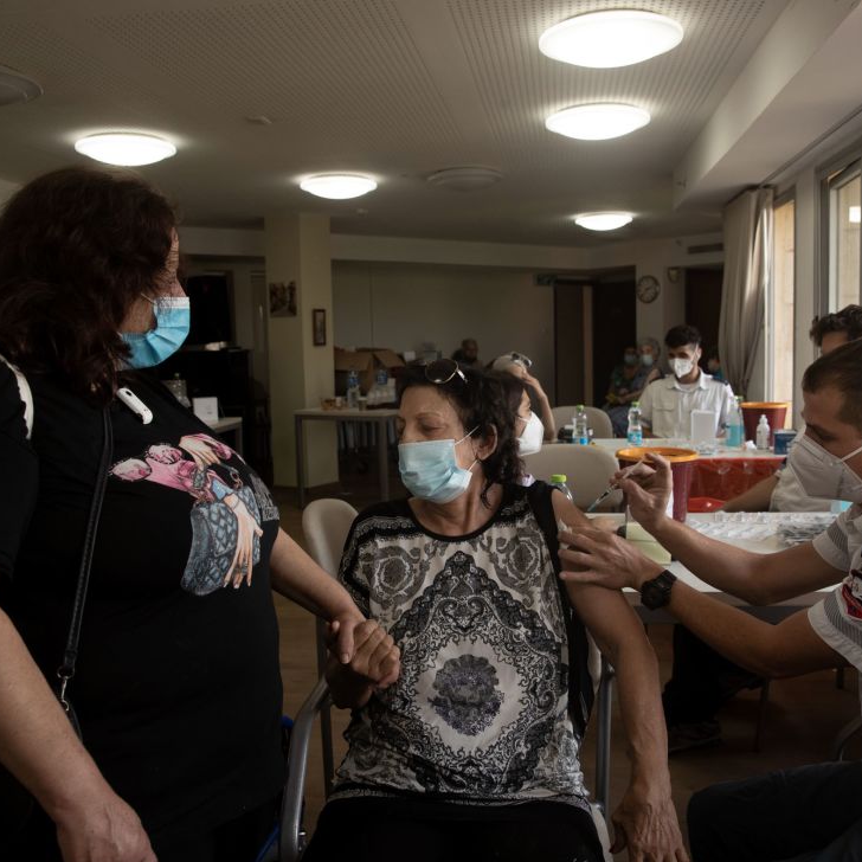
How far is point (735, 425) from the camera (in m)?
4.21
